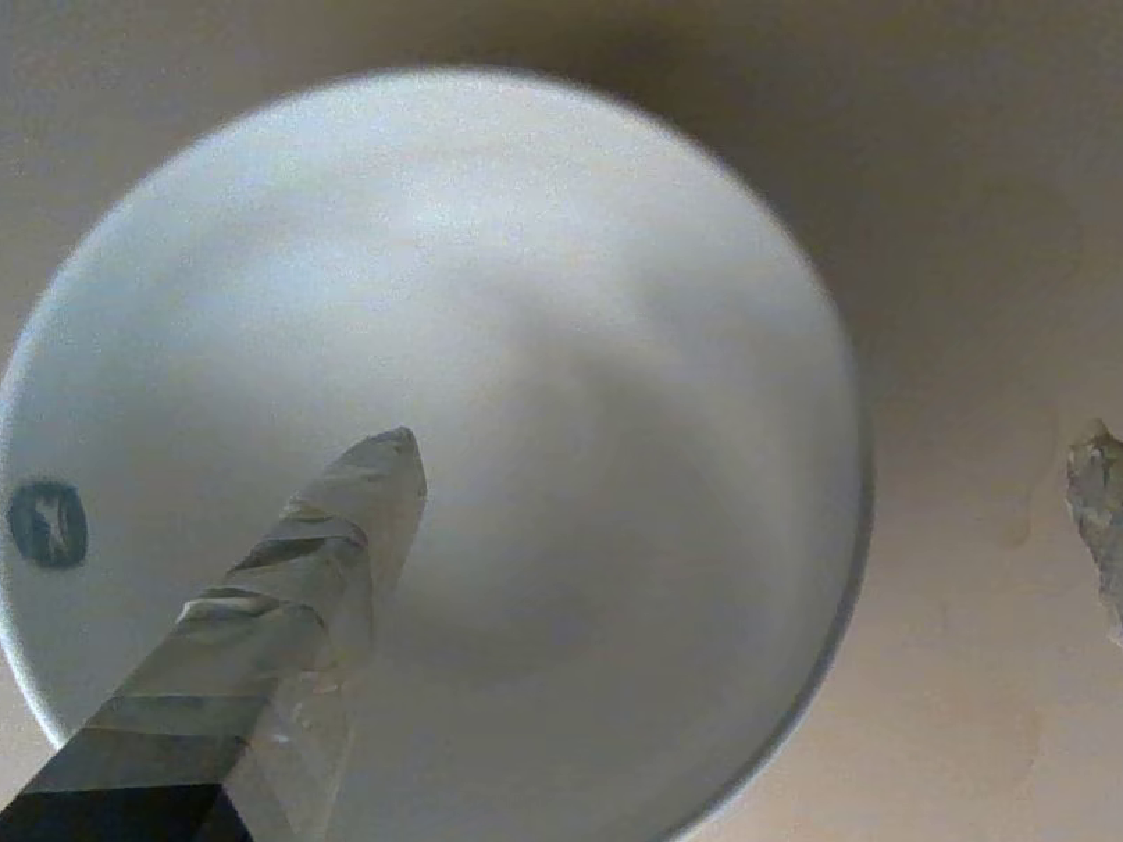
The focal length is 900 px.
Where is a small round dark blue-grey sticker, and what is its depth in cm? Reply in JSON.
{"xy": [46, 516], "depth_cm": 11.9}
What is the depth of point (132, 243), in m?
0.126
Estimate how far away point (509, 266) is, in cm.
16.3
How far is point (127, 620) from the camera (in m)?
0.123
